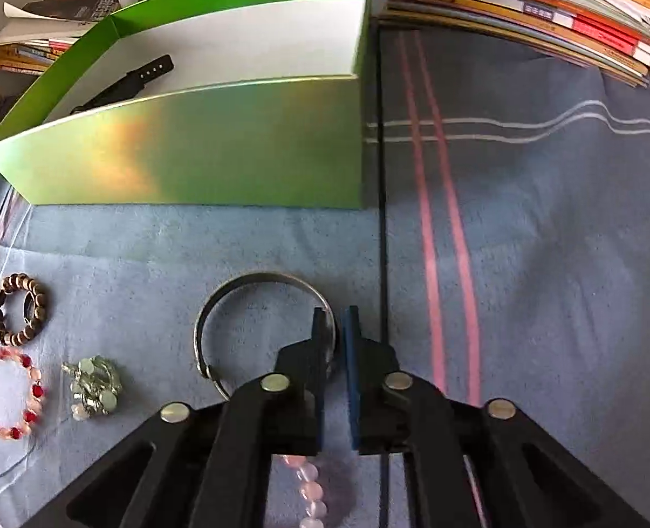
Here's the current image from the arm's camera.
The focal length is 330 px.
Ranking the surface at (174, 429) and the surface at (519, 196) by distance from the camera, which comes out farther? The surface at (519, 196).
how far away is the surface at (110, 358) from the camera in this shot
Use cm. Approximately 13.4 cm.
Work out how far the surface at (80, 322) is from the camera's viewpoint. Use cm. Approximately 14.5 cm.
